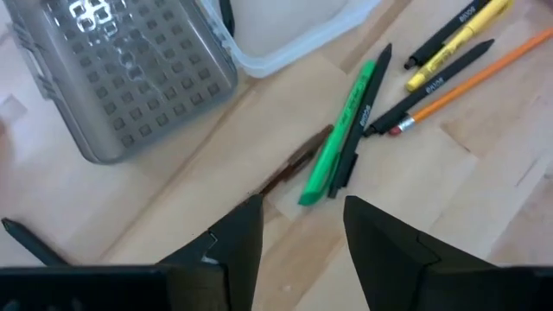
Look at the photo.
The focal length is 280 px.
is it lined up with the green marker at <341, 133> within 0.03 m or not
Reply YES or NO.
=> NO
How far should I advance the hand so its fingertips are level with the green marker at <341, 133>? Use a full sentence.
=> Counting only the direction the gripper points, the green marker at <341, 133> is ahead of the jaw tips by 0.131 m.
